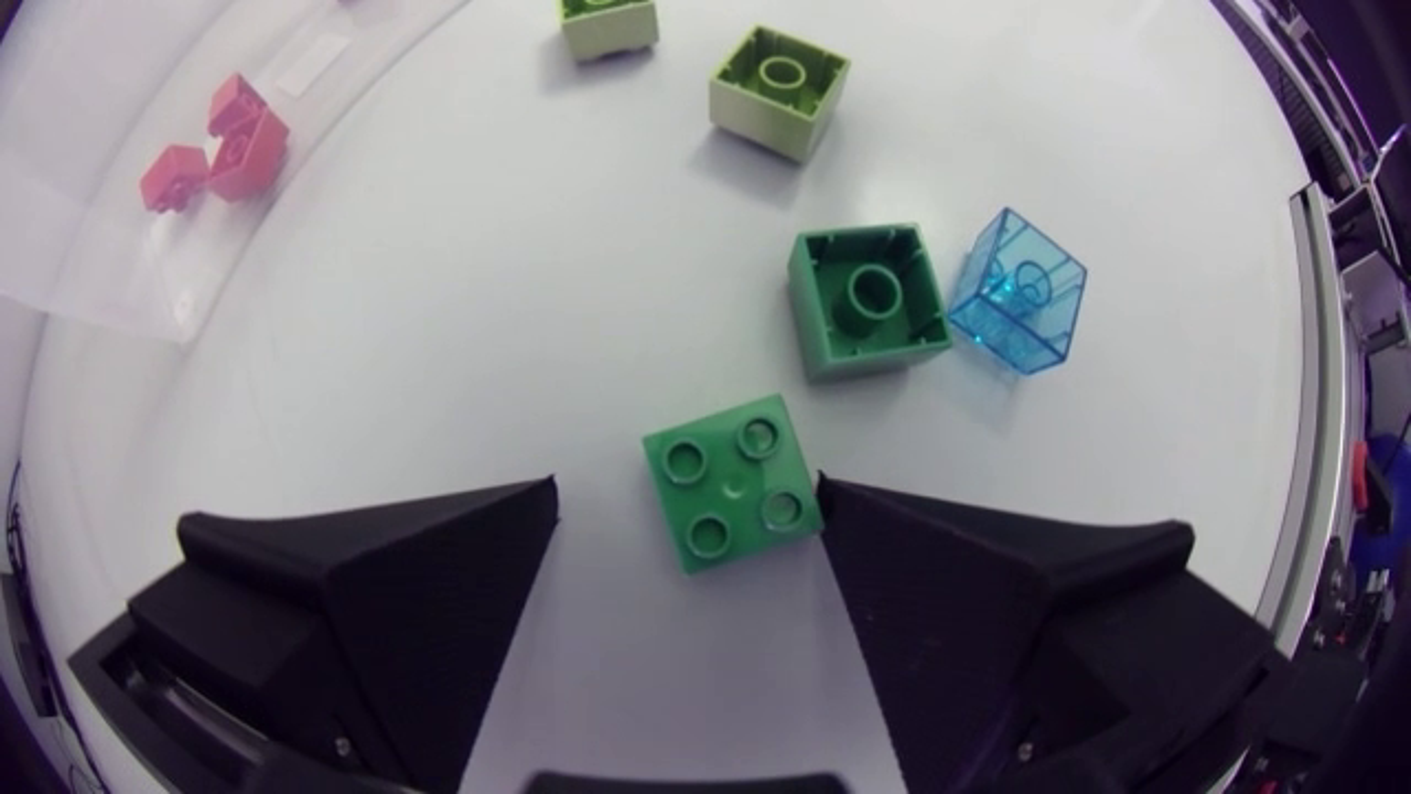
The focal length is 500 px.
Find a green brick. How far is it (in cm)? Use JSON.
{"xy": [733, 479], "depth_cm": 10.2}
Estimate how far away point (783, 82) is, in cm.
13.1
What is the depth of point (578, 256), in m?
0.14
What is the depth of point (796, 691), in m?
0.11
